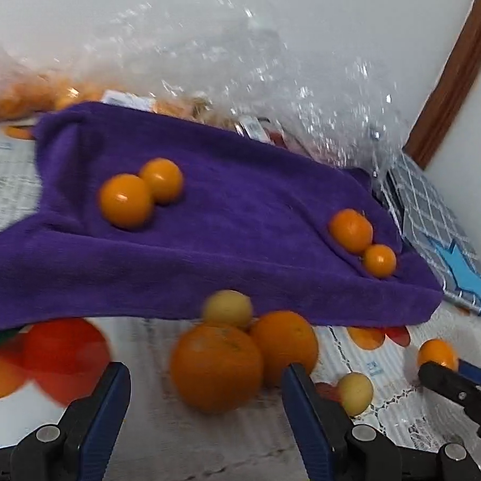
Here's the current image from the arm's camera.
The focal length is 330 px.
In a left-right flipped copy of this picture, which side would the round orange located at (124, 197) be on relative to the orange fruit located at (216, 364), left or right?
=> right
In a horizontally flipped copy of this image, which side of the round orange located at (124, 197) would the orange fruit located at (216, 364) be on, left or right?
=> left
